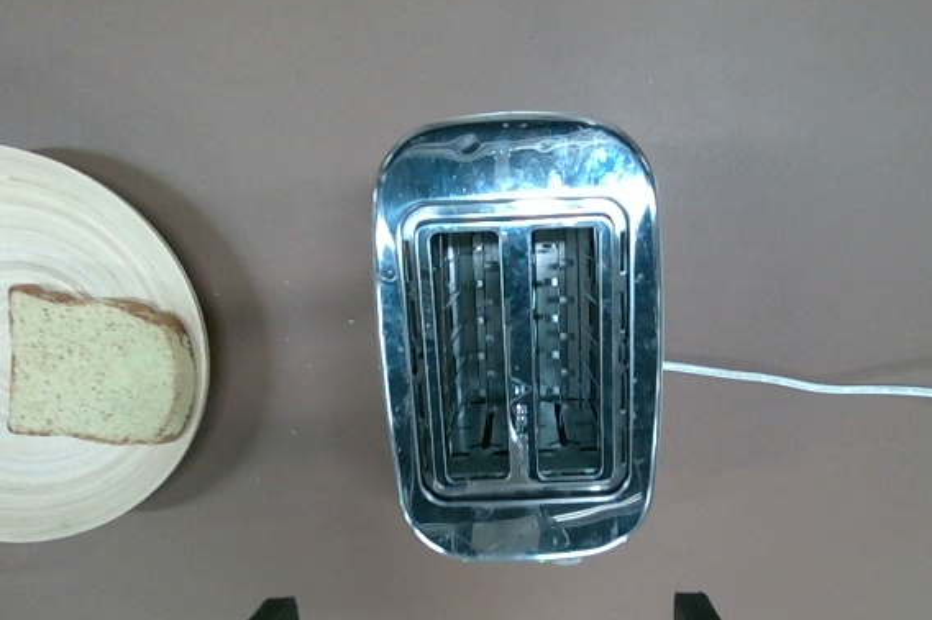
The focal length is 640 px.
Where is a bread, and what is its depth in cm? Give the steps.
Position in the image: (99, 387)
Opposite edges: (94, 442), (109, 298)
Size in pixels = √((109 − 94)² + (442 − 298)²) = 145 px
Physical size ≈ 11.8 cm
Depth = focal length × physical size ÷ size in pixels = 640 × 11.8 ÷ 145 = 52.1 cm
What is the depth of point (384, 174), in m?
0.320
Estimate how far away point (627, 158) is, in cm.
31.7
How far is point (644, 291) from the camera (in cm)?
33.6
